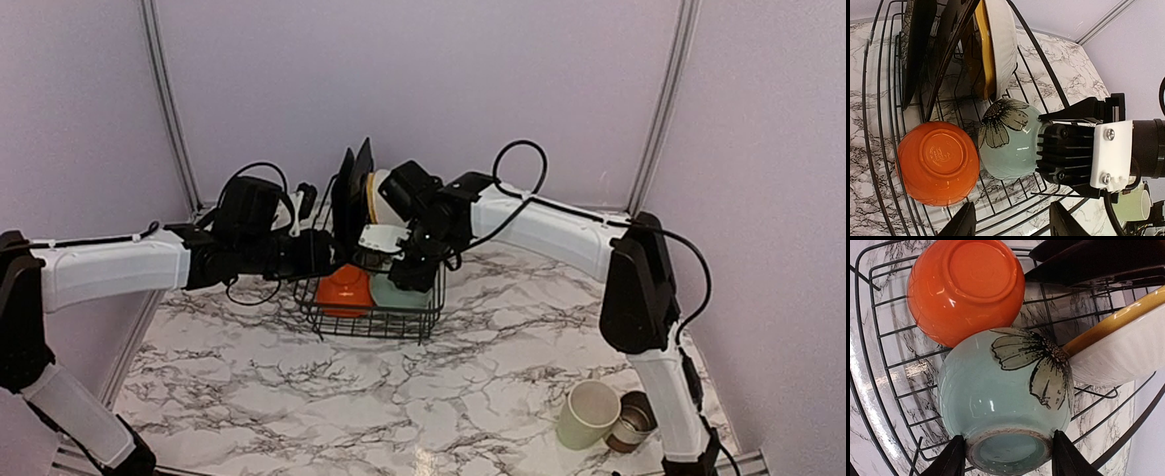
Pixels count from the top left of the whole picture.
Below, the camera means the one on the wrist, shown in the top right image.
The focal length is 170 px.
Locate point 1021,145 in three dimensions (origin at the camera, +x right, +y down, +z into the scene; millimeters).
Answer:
(16, 31, 193)

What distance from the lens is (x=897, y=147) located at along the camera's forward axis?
212 mm

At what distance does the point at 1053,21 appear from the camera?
1.806 feet

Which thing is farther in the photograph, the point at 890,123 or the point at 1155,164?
the point at 890,123

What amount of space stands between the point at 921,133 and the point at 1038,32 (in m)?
0.52

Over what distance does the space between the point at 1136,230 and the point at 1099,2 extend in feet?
2.74

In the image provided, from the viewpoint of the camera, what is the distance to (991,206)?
0.24 meters

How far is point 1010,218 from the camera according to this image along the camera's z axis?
0.25 meters

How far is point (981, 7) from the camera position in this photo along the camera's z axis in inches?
5.92

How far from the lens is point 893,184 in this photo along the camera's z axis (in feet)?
0.62

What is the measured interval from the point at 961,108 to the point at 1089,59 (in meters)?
0.64

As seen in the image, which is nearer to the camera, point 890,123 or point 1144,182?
point 890,123

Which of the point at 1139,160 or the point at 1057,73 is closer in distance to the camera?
the point at 1139,160

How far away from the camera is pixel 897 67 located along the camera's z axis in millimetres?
255

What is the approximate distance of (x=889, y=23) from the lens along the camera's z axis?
277 millimetres

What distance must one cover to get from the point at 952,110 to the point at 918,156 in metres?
0.13

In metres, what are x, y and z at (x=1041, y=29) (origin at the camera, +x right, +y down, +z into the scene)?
(0.125, -0.332, 0.581)
